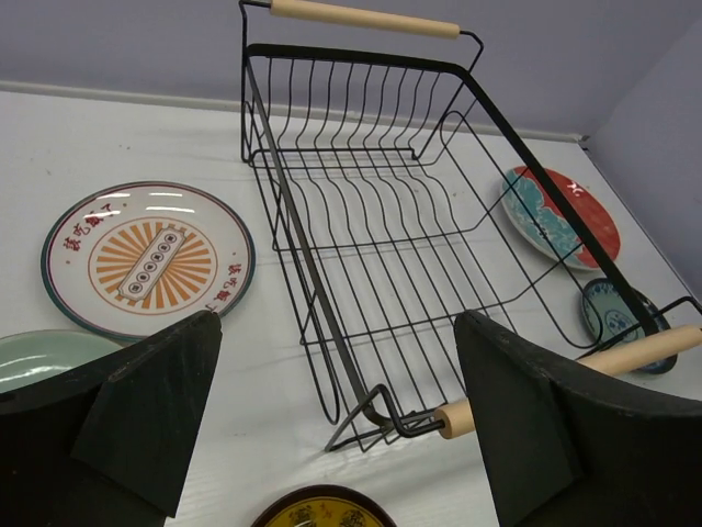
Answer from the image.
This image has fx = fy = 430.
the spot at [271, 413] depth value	40.1 cm
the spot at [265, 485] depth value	36.5 cm
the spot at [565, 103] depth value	82.5 cm
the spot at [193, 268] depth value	45.5 cm
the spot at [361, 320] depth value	49.0 cm
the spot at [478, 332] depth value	12.5 cm
